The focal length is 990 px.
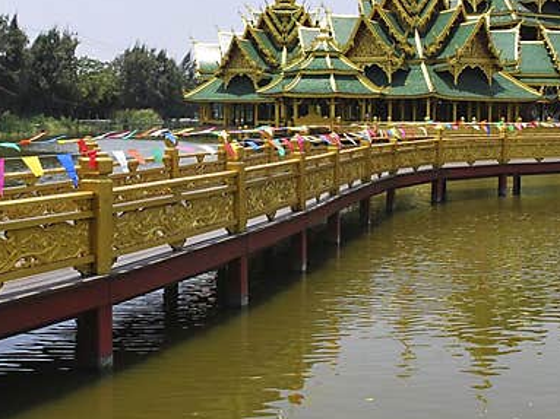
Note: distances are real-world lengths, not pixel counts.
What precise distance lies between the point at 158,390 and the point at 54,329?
323cm

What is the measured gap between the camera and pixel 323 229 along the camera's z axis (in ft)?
75.3

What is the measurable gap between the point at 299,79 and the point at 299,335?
133 ft

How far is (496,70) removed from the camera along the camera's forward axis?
179ft

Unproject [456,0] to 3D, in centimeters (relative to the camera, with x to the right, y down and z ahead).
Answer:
(991, -1173, 5546)

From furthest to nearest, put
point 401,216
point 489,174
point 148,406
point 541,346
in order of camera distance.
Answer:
point 489,174, point 401,216, point 541,346, point 148,406

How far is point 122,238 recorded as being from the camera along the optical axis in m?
11.0

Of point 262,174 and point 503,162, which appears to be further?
point 503,162

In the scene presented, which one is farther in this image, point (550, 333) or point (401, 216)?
point (401, 216)

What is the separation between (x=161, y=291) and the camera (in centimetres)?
1623

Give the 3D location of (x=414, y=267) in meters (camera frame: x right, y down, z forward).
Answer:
(2.44, 1.06, 18.18)

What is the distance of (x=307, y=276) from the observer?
1737 centimetres

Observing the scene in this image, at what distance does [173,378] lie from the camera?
10.9 meters

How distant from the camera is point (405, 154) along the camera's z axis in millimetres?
29099

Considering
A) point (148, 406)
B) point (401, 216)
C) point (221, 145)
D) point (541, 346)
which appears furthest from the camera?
point (401, 216)

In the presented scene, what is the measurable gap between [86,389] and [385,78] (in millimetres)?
44745

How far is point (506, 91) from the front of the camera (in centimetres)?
5344

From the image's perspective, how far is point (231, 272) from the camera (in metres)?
14.9

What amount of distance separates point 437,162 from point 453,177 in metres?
0.82

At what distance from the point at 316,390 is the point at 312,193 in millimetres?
8857

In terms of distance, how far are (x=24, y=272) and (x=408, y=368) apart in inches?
175

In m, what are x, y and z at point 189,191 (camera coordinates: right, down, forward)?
(-1.17, -0.23, 12.74)

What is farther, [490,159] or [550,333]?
[490,159]
